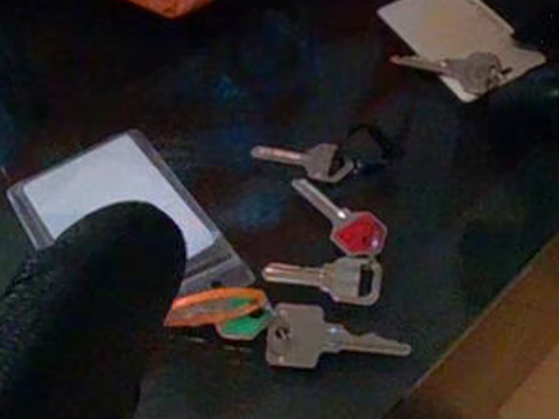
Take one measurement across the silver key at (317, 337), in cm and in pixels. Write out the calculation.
True size ≈ 5.2 cm
Edges: (268, 334), (406, 343)
Apparent size = √((406 − 268)² + (343 − 334)²) = 138 px
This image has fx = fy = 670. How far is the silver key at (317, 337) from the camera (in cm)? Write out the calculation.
Distance from the camera = focal length × true size / apparent size = 670 × 5.2 / 138 = 25.2 cm
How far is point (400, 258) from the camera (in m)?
0.281
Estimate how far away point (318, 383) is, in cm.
25.1
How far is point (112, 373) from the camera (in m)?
0.078
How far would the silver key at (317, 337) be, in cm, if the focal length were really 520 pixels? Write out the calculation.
Distance from the camera = focal length × true size / apparent size = 520 × 5.2 / 138 = 19.6 cm
